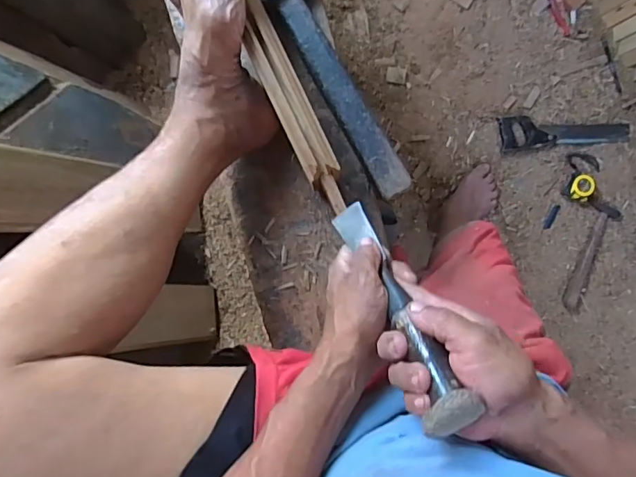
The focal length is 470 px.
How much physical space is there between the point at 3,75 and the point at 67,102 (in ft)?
0.363

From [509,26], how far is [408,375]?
43.69 inches

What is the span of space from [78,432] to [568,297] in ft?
3.842

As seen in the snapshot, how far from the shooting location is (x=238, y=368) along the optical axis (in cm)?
46.9

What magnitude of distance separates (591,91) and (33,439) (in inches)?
51.12

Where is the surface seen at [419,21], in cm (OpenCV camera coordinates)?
(25.5, -53.5, 116.4)

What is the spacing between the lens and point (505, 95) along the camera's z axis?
3.837ft

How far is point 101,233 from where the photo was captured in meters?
0.432

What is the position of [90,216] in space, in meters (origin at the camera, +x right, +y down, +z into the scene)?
(-0.195, -0.018, 0.440)

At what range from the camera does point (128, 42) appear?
1117mm

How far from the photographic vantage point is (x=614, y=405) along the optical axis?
117.0cm

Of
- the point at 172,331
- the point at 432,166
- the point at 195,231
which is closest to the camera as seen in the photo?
the point at 172,331

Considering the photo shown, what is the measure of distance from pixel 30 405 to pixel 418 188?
1.006 meters

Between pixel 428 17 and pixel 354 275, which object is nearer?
pixel 354 275

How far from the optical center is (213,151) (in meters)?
0.522

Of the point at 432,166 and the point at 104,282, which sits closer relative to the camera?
the point at 104,282

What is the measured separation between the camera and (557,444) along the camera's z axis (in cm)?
32.4

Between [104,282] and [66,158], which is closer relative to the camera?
[104,282]

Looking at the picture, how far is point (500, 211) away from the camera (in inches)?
46.85

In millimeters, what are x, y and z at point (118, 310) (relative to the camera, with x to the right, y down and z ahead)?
(-169, 63, 430)

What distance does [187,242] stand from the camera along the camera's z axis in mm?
1101

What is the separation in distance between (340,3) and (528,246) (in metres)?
0.773

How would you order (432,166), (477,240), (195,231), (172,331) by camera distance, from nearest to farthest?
(477,240), (172,331), (195,231), (432,166)
